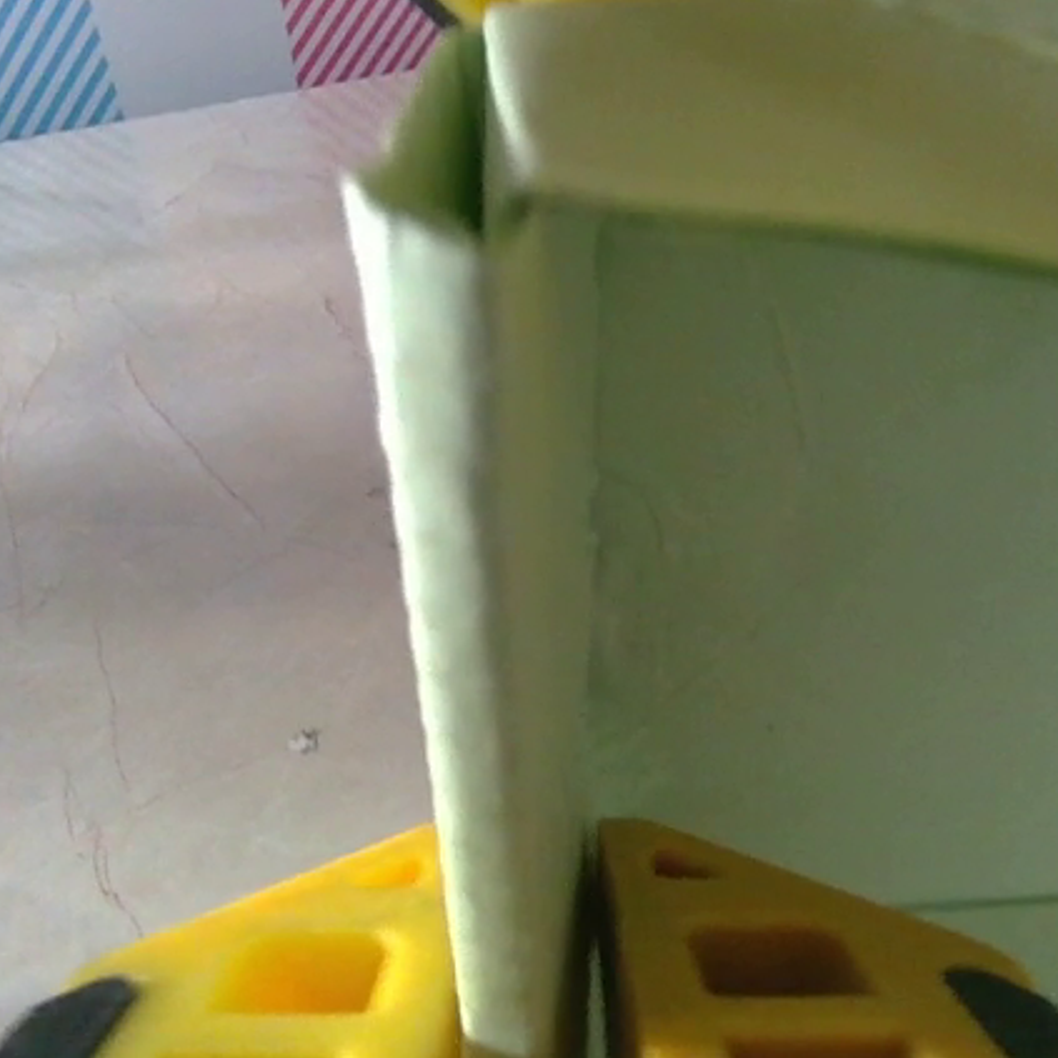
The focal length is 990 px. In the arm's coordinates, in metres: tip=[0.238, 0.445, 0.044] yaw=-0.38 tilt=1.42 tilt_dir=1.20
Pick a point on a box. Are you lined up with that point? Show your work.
Box: pixel (476, 644)
Spot straight below the gripper: (539, 866)
Error right in the picture ~ -0.001 m
Error up in the picture ~ -0.020 m, after correcting for the viewing angle (in raw pixels, the point is above the landing spot)
Picture right, in the arm's axes = (cos(yaw), sin(yaw)) = (cos(-0.38), sin(-0.38)) = (0.929, -0.371)
Picture up, in the arm's axes = (-sin(yaw), cos(yaw)) = (0.371, 0.929)
Move = error right * picture right + error up * picture up = -0.001 * (0.929, -0.371) + (-0.020) * (0.371, 0.929) = (-0.008, -0.018) m
Goal = tip + move = (0.238, 0.445) + (-0.008, -0.018) = (0.230, 0.427) m
Distance to move = sqrt((-0.008)**2 + (-0.018)**2) = 0.01970 m
Lined up (within 0.02 m)? 0.01970 < 0.02, so yes
